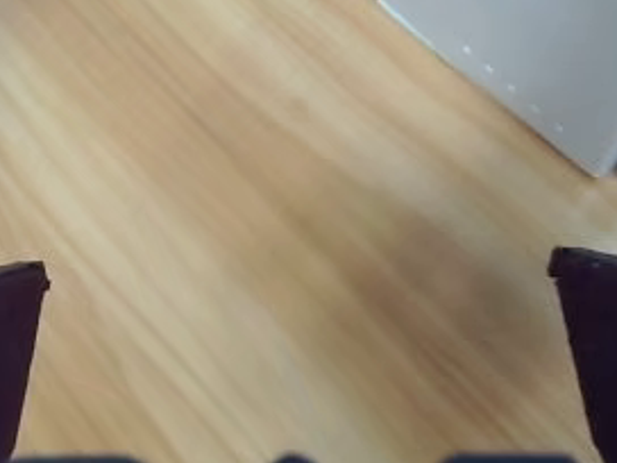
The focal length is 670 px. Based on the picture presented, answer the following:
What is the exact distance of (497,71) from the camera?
10.55 inches

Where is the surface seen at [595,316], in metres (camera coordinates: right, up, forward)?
(0.048, -0.014, 0.114)

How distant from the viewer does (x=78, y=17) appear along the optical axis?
0.35 metres

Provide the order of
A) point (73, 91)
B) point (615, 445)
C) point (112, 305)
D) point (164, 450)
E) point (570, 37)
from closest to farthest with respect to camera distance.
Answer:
point (615, 445) → point (570, 37) → point (164, 450) → point (112, 305) → point (73, 91)

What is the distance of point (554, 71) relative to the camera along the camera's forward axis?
23.2 cm

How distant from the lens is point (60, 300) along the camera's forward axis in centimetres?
30.8

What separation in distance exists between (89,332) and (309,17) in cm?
17.6

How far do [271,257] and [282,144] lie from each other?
0.171ft

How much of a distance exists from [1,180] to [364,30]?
0.19 m

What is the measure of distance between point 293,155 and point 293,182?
0.01 m

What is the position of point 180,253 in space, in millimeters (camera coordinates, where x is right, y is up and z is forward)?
(-58, -10, 302)

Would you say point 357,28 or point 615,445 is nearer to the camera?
point 615,445

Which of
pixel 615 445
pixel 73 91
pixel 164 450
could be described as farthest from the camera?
pixel 73 91

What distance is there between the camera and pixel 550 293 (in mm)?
261

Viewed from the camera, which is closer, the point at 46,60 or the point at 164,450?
the point at 164,450

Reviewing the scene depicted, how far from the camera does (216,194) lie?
30.6 cm

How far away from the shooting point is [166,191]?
31.2 centimetres

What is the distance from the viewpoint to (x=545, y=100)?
0.25 meters

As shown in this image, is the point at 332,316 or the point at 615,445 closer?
the point at 615,445

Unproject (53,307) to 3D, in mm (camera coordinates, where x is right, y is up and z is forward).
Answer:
(-119, -35, 308)

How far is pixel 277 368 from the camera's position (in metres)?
0.28

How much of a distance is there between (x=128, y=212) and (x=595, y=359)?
0.24 metres

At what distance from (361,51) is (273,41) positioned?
42 mm
